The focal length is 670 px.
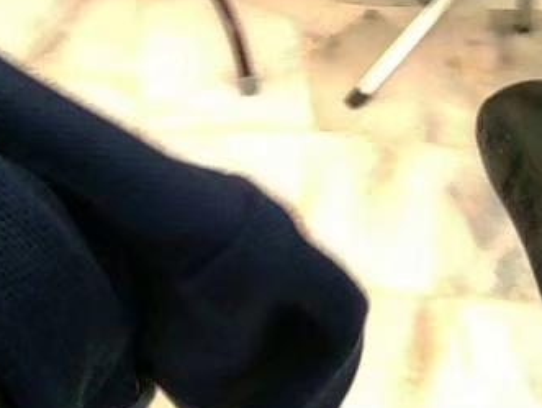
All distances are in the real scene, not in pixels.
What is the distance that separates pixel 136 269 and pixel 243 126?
0.856 meters

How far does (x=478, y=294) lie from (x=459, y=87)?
353 mm

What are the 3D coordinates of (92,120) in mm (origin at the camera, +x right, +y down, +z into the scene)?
(-20, -10, 74)

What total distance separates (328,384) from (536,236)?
39mm

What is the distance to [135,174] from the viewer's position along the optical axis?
7.4 centimetres

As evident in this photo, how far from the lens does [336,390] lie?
0.360 feet

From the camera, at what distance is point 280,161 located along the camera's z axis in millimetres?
916

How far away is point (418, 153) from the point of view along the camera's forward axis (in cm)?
97.1

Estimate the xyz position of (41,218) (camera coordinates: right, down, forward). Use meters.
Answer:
(-0.022, 0.001, 0.061)

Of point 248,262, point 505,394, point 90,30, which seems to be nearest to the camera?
point 248,262

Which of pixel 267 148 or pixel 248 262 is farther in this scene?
pixel 267 148

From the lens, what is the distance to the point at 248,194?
8.9cm

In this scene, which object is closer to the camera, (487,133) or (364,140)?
(487,133)

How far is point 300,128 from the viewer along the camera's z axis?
0.951m

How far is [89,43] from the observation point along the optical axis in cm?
95.4

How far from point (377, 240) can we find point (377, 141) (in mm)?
161

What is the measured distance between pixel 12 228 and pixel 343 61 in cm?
101.4

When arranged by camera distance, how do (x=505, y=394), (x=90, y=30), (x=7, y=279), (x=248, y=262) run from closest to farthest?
(x=7, y=279) < (x=248, y=262) < (x=505, y=394) < (x=90, y=30)

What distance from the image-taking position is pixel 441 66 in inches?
42.50

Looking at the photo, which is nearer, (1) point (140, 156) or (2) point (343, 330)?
(1) point (140, 156)

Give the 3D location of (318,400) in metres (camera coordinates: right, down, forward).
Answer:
(0.007, 0.031, 0.108)

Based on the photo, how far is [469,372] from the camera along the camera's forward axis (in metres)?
0.819

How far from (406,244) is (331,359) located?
803mm
